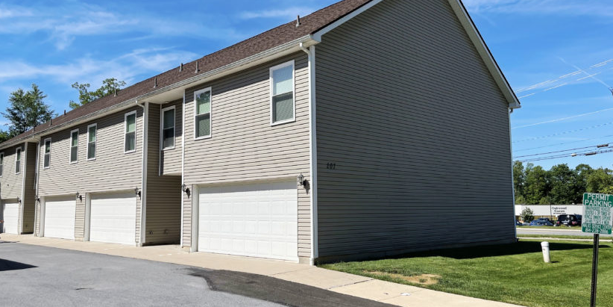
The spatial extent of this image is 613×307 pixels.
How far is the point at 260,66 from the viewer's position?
45.6 ft

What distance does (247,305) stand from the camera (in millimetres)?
7421

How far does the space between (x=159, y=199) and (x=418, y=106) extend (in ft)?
35.9

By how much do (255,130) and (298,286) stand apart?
19.3ft

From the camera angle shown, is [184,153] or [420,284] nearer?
[420,284]

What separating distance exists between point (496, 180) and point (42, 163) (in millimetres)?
23966

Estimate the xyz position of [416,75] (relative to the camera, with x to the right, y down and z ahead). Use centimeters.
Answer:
(382, -272, 1628)

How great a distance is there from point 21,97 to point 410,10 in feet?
171

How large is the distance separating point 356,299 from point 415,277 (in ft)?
8.12

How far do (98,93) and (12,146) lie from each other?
15.9 meters

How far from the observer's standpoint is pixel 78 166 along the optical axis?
75.3 ft

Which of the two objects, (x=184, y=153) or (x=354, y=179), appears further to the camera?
(x=184, y=153)

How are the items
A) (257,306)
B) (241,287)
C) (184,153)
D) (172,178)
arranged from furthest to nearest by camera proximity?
(172,178) > (184,153) > (241,287) > (257,306)

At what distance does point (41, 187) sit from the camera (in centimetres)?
2641

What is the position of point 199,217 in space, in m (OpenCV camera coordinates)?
(-3.62, 2.17, 15.85)

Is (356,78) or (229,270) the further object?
(356,78)

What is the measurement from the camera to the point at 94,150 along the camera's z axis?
72.8 feet

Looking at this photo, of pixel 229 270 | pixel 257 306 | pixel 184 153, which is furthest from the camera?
pixel 184 153

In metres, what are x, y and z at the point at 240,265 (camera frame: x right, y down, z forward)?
(-1.71, 2.90, 12.14)

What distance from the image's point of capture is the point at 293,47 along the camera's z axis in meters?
12.6

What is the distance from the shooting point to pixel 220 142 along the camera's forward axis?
49.4ft

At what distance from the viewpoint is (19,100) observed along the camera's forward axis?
53540 mm

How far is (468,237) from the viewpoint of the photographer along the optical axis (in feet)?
56.9
